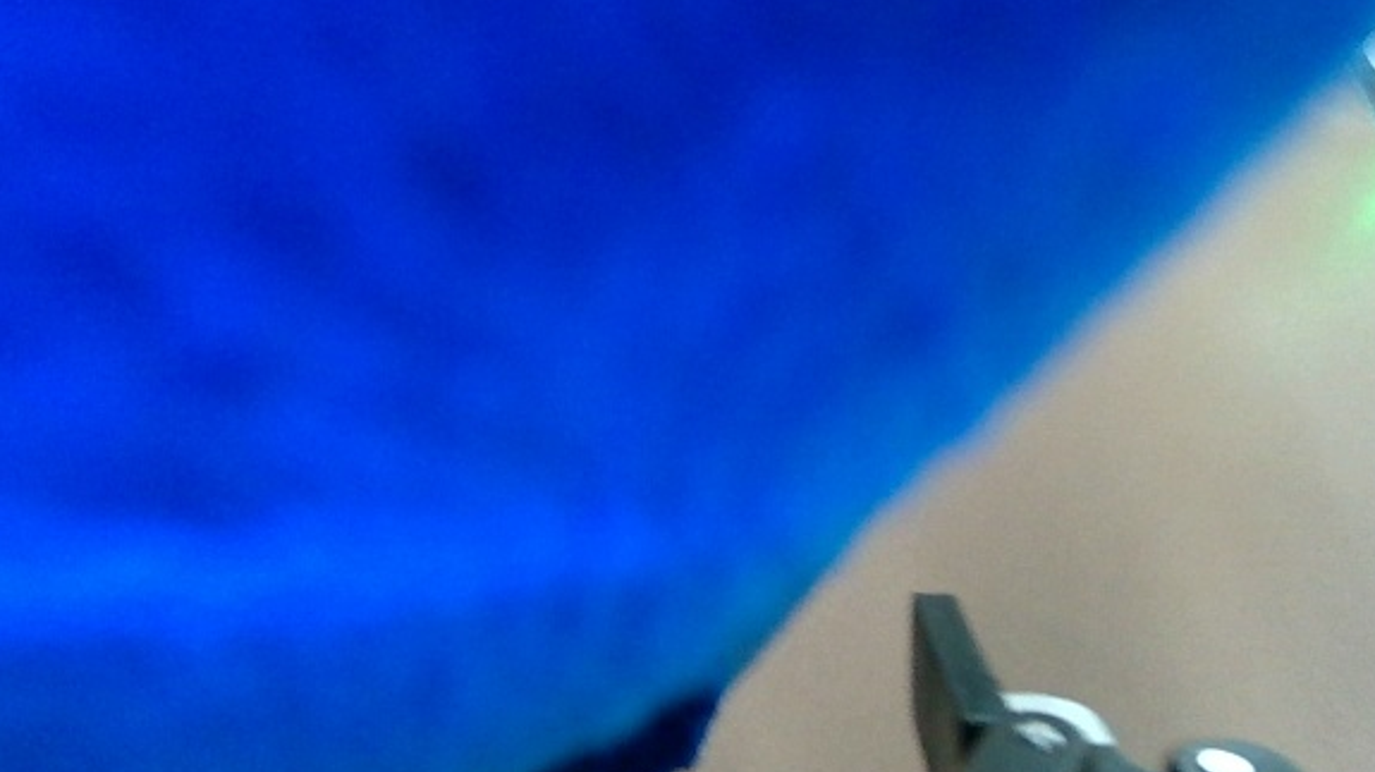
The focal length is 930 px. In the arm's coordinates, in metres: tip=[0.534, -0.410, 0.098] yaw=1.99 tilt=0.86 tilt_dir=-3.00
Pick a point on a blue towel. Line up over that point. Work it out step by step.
Blue towel: pixel (553, 130)
Going straight down, the gripper lands at: (627, 716)
Offset right in the image ≈ -0.038 m
Offset up in the image ≈ 0.067 m
Image right, in the arm's axes = (cos(yaw), sin(yaw)) = (cos(1.99), sin(1.99)) = (-0.407, 0.913)
Image up, in the arm's axes = (-sin(yaw), cos(yaw)) = (-0.913, -0.407)
Move = offset right × image right + offset up × image up = -0.038 × (-0.407, 0.913) + 0.067 × (-0.913, -0.407) = (-0.046, -0.062) m
Goal = tip + move = (0.534, -0.410) + (-0.046, -0.062) = (0.488, -0.472) m
Length of the move = √((-0.046)² + (-0.062)²) = 0.077 m
Lined up before moving (within 0.02 m)? 0.077 ≥ 0.02, so no
